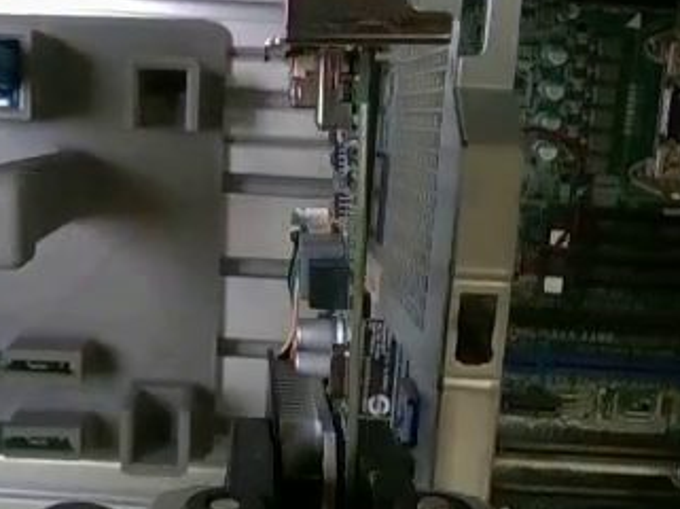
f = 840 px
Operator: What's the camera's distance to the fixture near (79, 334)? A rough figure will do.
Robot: 38 cm
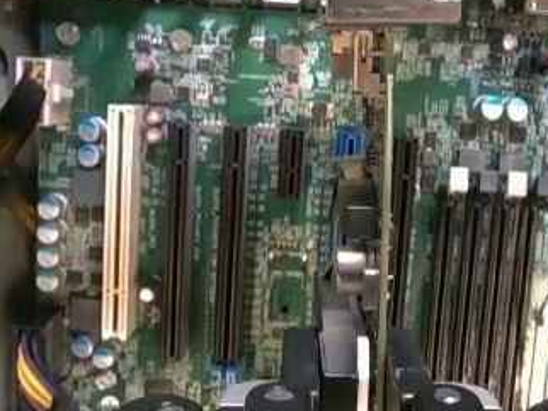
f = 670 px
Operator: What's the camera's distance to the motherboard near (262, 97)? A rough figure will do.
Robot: 25 cm
